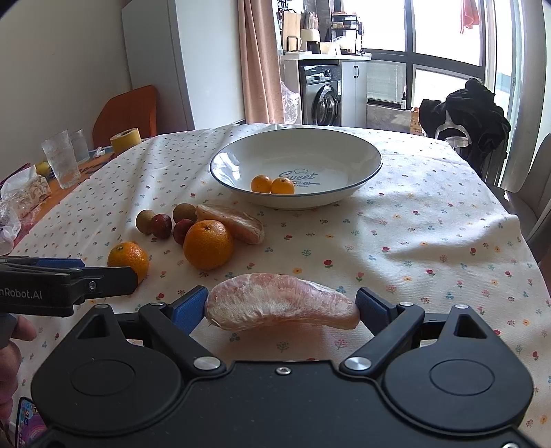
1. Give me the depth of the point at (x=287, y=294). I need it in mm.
129
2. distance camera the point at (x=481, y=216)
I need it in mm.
237
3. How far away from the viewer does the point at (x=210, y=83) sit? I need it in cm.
101.3
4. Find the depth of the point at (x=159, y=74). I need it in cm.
95.2
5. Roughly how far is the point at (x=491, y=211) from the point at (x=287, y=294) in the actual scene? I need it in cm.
28.9
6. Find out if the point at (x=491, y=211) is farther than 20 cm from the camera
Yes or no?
yes
